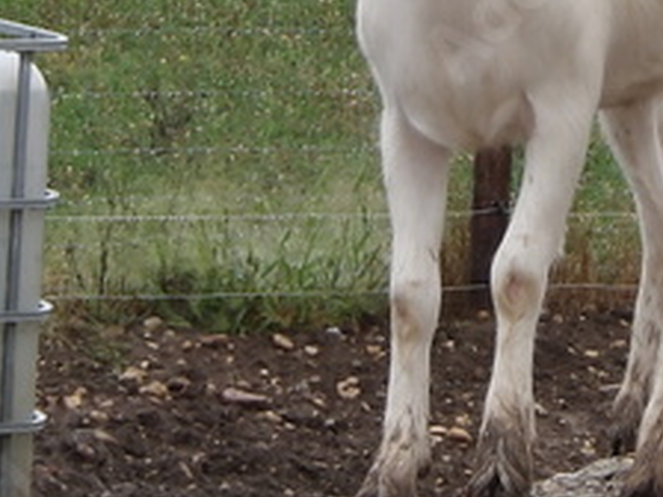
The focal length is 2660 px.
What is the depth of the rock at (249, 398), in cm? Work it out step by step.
Edges: (220, 394), (271, 403)
Real span ≈ 14.7 cm
Span in the image = √((271 − 220)² + (403 − 394)²) = 52 px
Depth = focal length × real span / span in the image = 2660 × 14.7 / 52 = 752.0 cm
